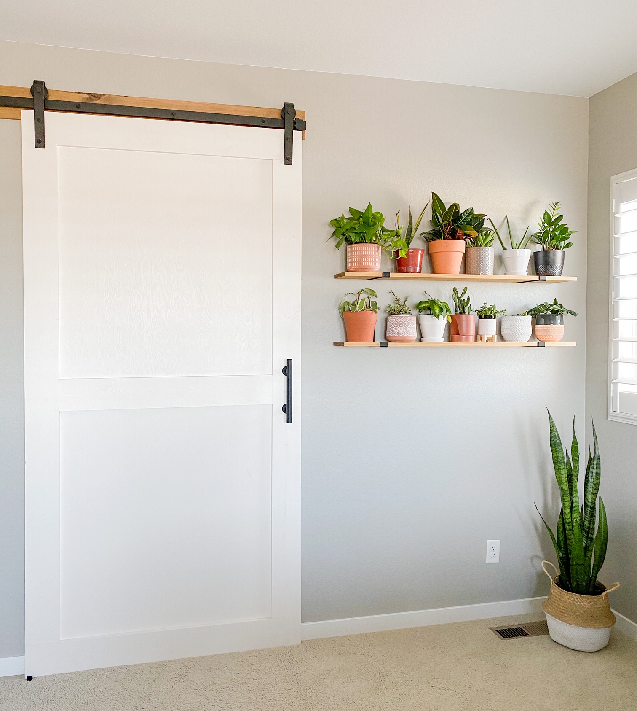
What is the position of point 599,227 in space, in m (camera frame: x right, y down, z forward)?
(1.29, -0.58, 2.75)

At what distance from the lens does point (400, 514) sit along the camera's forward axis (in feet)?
8.71

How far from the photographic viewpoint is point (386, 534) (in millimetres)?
2643

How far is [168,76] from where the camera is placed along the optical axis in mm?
2361

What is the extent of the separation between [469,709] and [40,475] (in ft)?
5.83

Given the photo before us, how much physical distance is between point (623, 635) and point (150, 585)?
2.01m

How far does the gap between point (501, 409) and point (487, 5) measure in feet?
5.32

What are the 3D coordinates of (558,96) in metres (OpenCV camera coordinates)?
(1.10, -1.19, 2.75)

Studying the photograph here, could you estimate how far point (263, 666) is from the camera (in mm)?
2354

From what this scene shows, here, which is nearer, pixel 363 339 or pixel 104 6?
pixel 104 6

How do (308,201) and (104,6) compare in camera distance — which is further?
(308,201)

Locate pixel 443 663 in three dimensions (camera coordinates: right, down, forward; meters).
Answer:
(0.50, 1.22, 2.37)

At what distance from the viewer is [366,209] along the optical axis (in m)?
2.41

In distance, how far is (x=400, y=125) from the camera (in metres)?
2.59

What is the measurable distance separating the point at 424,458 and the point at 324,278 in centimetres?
91

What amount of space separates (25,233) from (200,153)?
728mm

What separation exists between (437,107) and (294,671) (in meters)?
2.41

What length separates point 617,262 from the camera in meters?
2.64

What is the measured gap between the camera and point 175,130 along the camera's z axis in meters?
2.35

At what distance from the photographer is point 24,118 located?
223 centimetres
